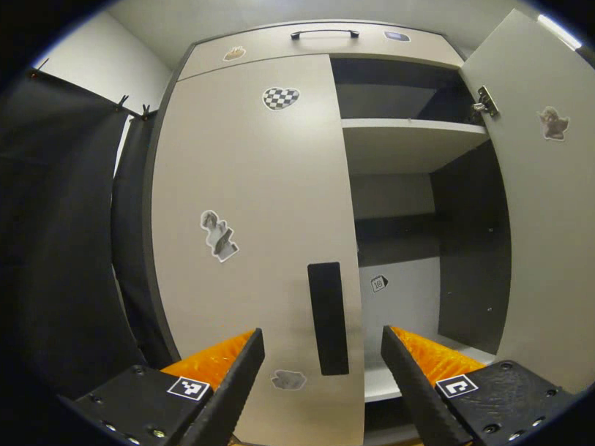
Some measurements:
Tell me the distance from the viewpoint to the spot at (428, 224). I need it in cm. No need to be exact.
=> 51 cm
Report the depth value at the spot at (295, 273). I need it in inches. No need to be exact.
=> 10 in
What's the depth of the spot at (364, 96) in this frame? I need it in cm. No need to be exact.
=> 41 cm
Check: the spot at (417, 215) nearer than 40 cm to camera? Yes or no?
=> No
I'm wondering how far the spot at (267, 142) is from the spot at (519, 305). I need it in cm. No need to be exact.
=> 45 cm
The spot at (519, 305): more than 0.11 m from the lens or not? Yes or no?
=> Yes
